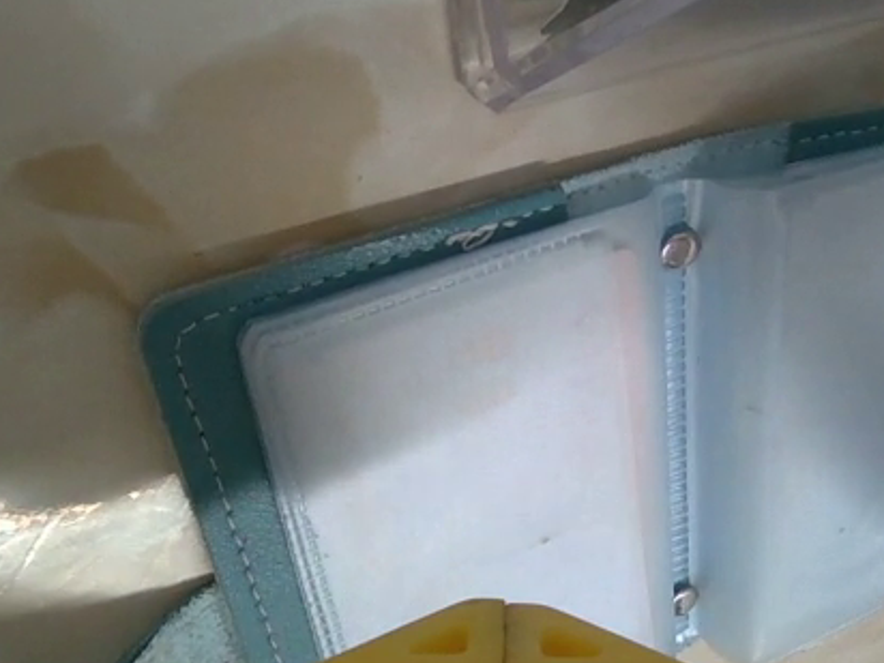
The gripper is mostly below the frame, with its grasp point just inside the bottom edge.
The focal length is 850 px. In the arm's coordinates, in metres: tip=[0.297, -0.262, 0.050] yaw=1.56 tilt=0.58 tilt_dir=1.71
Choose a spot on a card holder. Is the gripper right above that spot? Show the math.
Card holder: pixel (470, 438)
Spot straight below the gripper: (397, 526)
Offset right in the image ~ 0.012 m
Offset up in the image ~ 0.011 m
Image right, in the arm's axes = (cos(yaw), sin(yaw)) = (cos(1.56), sin(1.56)) = (0.011, 1.000)
Image up, in the arm's axes = (-sin(yaw), cos(yaw)) = (-1.000, 0.011)
Move = offset right * image right + offset up * image up = 0.012 * (0.011, 1.000) + 0.011 * (-1.000, 0.011) = (-0.011, 0.012) m
Goal = tip + move = (0.297, -0.262) + (-0.011, 0.012) = (0.286, -0.250) m
Distance to move = sqrt((-0.011)**2 + 0.012**2) = 0.016 m
Lined up (within 0.02 m)? 0.016 < 0.02, so yes
